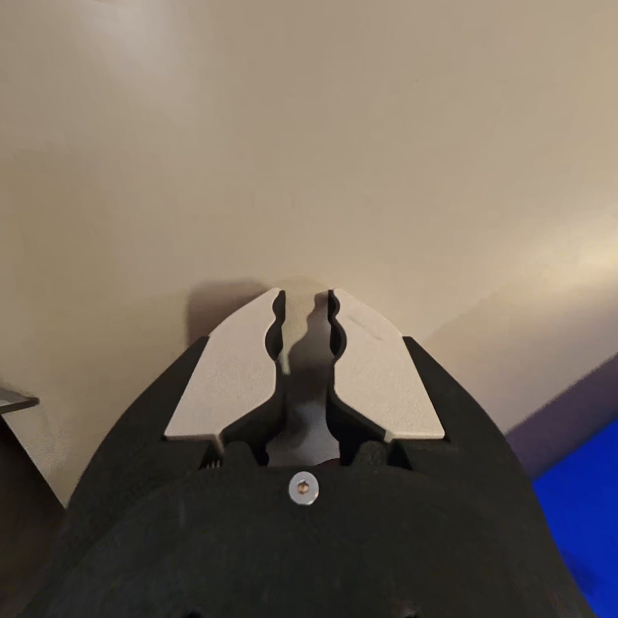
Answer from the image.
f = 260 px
the point at [273, 232] observed depth: 15 centimetres
the point at [536, 435] distance from the point at [385, 290]: 12 centimetres
camera range to the point at [517, 263]: 15 centimetres
the point at [451, 291] depth: 15 centimetres
d(the point at [11, 128], the point at [517, 263]): 31 centimetres
range to the point at [11, 128]: 15 centimetres
the point at [536, 435] camera distance: 14 centimetres
